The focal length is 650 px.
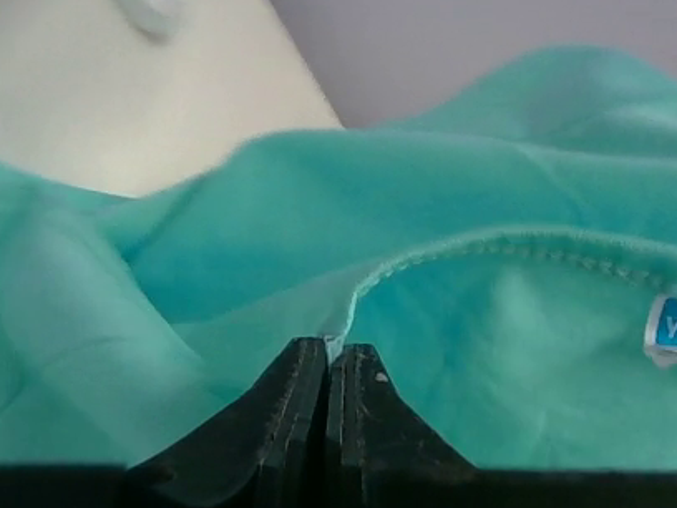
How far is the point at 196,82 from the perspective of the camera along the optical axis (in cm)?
47.3

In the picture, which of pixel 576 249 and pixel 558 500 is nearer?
pixel 558 500

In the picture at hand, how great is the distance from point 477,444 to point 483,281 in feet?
0.141

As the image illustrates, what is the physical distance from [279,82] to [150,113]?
0.632 ft

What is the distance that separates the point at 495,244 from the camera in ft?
0.554

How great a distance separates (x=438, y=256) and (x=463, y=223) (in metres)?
0.039

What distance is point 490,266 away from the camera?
17.1 centimetres

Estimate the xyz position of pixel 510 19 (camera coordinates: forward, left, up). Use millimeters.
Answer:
(633, -167, 228)

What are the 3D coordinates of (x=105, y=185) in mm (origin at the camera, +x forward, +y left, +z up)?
(367, 130, 38)

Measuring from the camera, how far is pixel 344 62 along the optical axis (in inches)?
27.28

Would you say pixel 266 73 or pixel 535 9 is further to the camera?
pixel 535 9

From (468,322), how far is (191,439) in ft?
0.333

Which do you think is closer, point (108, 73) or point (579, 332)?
point (579, 332)

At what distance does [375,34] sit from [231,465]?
0.642 m

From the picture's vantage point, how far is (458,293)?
0.173 meters

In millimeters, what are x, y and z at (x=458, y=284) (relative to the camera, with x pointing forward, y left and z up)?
(173, -32, -8)

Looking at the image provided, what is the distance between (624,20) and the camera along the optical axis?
2.021 feet

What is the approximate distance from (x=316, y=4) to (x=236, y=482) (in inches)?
25.44

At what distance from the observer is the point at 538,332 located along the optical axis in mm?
169

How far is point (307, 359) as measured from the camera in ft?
0.397

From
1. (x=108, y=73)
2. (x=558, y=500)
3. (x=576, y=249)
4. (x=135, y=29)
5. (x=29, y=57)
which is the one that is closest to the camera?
(x=558, y=500)

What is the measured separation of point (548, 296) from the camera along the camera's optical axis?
6.63 inches

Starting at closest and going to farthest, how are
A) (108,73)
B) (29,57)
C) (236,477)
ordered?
(236,477), (29,57), (108,73)
